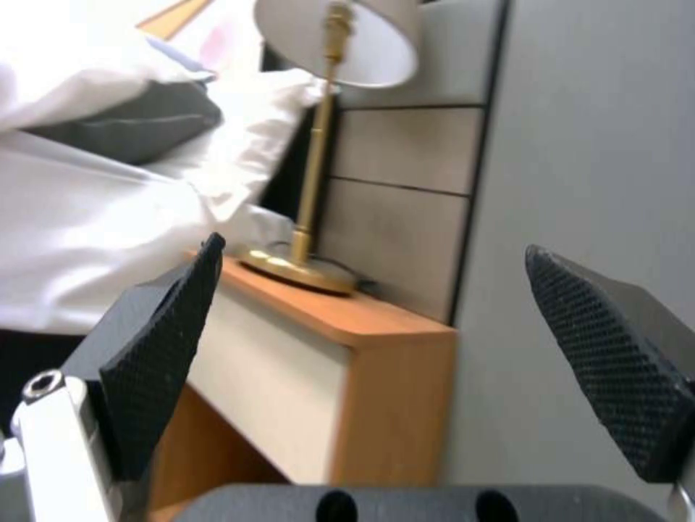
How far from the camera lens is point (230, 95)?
78.9cm

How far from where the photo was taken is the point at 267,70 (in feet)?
3.090

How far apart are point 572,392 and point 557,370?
30mm

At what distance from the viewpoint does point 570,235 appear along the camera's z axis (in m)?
0.540

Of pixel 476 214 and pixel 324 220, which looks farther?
pixel 324 220

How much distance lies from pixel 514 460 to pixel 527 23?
554 millimetres

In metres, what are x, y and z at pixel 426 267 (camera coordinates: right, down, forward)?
(0.154, 0.007, 0.692)

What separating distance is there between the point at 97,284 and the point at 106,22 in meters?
0.334

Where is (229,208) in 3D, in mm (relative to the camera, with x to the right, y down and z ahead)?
(-229, -80, 681)

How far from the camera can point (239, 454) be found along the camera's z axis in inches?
30.42

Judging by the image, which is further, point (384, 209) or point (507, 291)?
point (384, 209)

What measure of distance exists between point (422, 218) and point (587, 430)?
1.234 ft

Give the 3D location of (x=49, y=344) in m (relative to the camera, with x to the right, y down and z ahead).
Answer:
(-0.452, 0.092, 0.527)

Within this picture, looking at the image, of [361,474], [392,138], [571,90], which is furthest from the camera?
[392,138]

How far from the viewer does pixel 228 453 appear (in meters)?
0.749

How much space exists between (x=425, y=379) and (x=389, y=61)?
459mm

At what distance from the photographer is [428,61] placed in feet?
2.342

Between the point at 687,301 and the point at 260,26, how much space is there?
72.9 centimetres

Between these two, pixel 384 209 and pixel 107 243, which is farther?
pixel 384 209

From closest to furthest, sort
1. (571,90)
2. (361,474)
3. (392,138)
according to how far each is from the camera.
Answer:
(361,474) → (571,90) → (392,138)

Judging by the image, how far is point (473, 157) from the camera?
0.644m

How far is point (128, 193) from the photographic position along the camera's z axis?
22.44 inches

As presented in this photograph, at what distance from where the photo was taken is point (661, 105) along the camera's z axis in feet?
1.575
